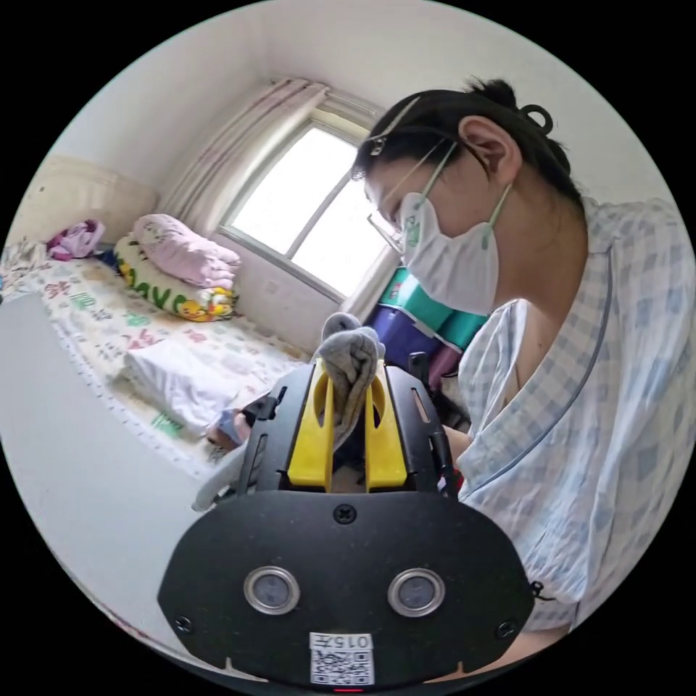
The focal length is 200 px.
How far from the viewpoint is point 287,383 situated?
0.316ft

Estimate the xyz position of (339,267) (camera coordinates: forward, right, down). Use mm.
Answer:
(1559, -91, -716)

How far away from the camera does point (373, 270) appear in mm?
1345

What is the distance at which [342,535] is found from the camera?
41 millimetres

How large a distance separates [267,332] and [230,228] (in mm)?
961

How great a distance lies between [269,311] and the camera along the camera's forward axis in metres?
1.40

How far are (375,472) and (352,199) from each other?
1.88m

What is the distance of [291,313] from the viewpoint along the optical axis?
4.691 feet

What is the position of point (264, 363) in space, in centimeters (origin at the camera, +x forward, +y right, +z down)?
(100.3, -44.9, 4.3)

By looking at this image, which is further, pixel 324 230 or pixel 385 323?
pixel 324 230

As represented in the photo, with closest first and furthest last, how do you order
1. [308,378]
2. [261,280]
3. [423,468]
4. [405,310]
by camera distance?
[423,468]
[308,378]
[405,310]
[261,280]

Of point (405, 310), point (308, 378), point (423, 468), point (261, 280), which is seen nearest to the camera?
point (423, 468)

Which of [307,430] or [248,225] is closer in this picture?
[307,430]

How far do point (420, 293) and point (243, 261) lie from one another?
1232 mm

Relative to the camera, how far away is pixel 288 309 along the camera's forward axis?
1.42 meters

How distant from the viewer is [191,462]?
1.090ft

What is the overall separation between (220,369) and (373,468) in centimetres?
84.7

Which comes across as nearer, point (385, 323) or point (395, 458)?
point (395, 458)

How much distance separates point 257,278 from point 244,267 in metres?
0.13

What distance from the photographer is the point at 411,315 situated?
1.02 m

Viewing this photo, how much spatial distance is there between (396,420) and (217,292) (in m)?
1.22

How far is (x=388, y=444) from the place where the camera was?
2.81 inches

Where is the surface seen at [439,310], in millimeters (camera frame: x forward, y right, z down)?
(1053, 496, -248)
